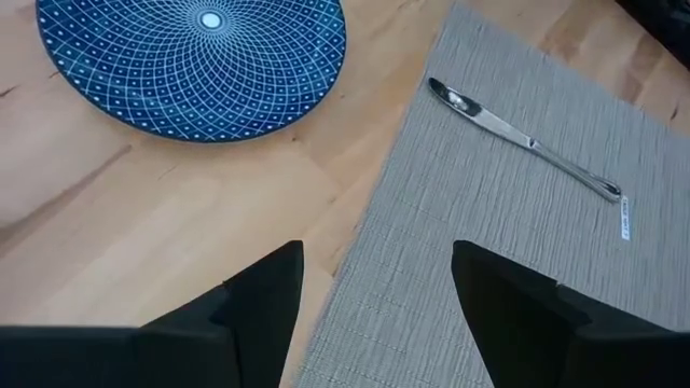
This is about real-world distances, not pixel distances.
- Kindly provide the distance between point column 447, row 107 and point column 392, row 17.
- 10.8 centimeters.
- Kindly provide the distance between point column 320, row 282 and point column 195, row 320.
- 20.4 centimeters.
- Kindly provide the distance between point column 535, row 83 and point column 173, row 233.
- 38.5 centimeters.
- How far does the camera sit from point column 135, row 127?
- 25.3 centimeters.
- distance from camera to point column 535, row 83?
- 37.9 centimeters.
- Compare the depth of point column 392, row 17 and point column 320, row 282. Which is farther?
- Point column 392, row 17.
- distance from camera to point column 447, row 107?
- 33.7 centimeters.
